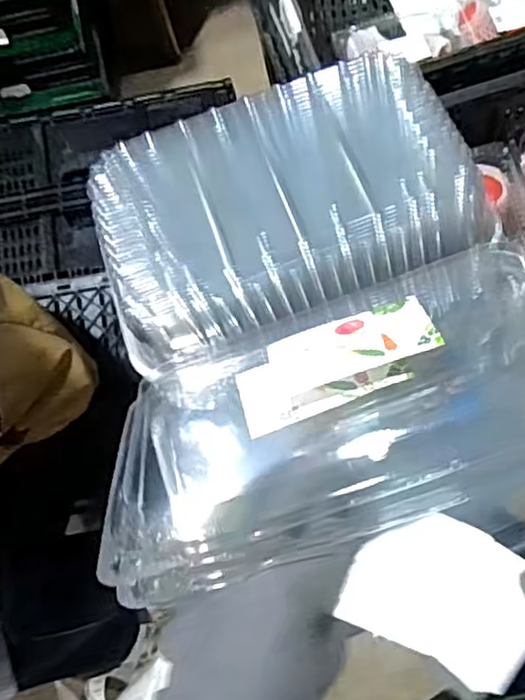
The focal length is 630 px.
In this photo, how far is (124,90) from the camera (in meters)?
1.594

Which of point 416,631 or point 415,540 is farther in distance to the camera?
point 415,540

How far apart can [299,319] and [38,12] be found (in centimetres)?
108.6

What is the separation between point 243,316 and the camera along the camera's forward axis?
0.428m

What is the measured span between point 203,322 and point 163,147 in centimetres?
13.1

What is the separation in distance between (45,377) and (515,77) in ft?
2.166

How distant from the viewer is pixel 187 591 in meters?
0.292

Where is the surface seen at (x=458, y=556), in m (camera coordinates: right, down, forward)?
(0.095, 0.099, 0.285)

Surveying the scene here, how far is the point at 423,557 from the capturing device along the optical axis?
11.49 inches

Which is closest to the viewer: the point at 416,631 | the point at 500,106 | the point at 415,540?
the point at 416,631

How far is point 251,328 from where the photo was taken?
42.6 centimetres

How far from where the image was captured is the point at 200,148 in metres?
0.458

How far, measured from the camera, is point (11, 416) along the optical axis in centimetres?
82.1

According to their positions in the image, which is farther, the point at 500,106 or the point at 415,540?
the point at 500,106

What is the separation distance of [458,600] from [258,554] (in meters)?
0.094

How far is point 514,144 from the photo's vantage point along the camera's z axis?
0.701 m

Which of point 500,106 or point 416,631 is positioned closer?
point 416,631

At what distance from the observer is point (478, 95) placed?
0.633 meters

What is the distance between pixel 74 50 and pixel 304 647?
1.318 metres

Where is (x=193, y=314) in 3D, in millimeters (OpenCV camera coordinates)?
(-39, -21, 420)

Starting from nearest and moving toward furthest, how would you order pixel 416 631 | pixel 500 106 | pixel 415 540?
pixel 416 631 < pixel 415 540 < pixel 500 106

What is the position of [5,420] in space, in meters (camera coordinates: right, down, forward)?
(-0.292, 0.088, 0.814)

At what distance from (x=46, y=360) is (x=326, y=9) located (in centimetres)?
65.8
